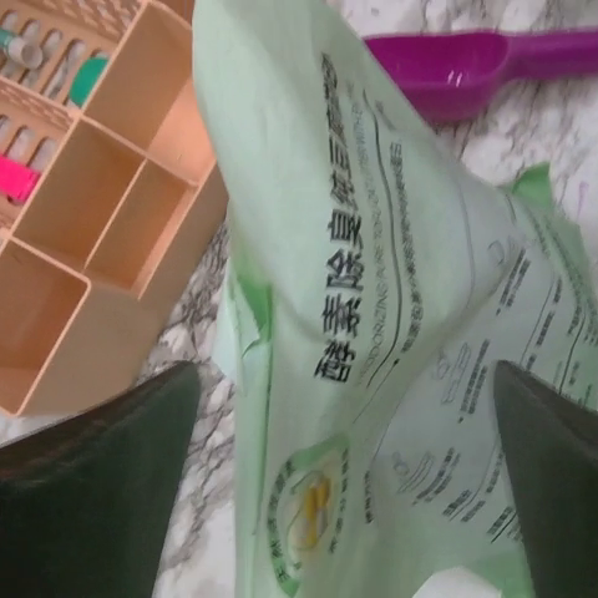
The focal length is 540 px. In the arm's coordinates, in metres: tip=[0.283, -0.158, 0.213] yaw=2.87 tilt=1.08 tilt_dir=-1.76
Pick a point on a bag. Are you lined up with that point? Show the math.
Bag: pixel (408, 270)
Where the gripper would land if it went straight down: (345, 373)
Error right in the image ≈ 0.017 m
Error up in the image ≈ 0.034 m
Image right, in the arm's axes = (cos(yaw), sin(yaw)) = (cos(2.87), sin(2.87)) = (-0.963, 0.268)
Image up, in the arm's axes = (-sin(yaw), cos(yaw)) = (-0.268, -0.963)
Move = error right · image right + error up · image up = 0.017 · (-0.963, 0.268) + 0.034 · (-0.268, -0.963) = (-0.025, -0.028) m
Goal = tip + move = (0.283, -0.158) + (-0.025, -0.028) = (0.258, -0.186) m
Length of the move = √((-0.025)² + (-0.028)²) = 0.038 m
Lined up (within 0.02 m)? 0.038 ≥ 0.02, so no
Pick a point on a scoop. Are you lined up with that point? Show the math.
Scoop: pixel (449, 69)
Where the gripper would land if it went straight down: (345, 373)
Error right in the image ≈ 0.035 m
Error up in the image ≈ 0.213 m
Image right, in the arm's axes = (cos(yaw), sin(yaw)) = (cos(2.87), sin(2.87)) = (-0.963, 0.268)
Image up, in the arm's axes = (-sin(yaw), cos(yaw)) = (-0.268, -0.963)
Move = error right · image right + error up · image up = 0.035 · (-0.963, 0.268) + 0.213 · (-0.268, -0.963) = (-0.091, -0.196) m
Goal = tip + move = (0.283, -0.158) + (-0.091, -0.196) = (0.192, -0.354) m
Length of the move = √((-0.091)² + (-0.196)²) = 0.216 m
Lined up (within 0.02 m)? 0.216 ≥ 0.02, so no
